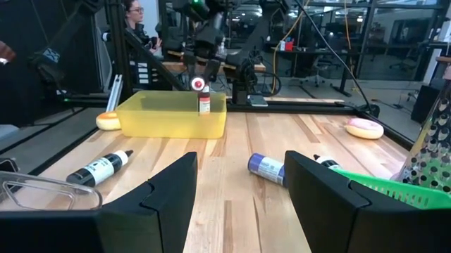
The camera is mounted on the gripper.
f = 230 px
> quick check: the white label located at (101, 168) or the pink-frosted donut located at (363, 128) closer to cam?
The white label.
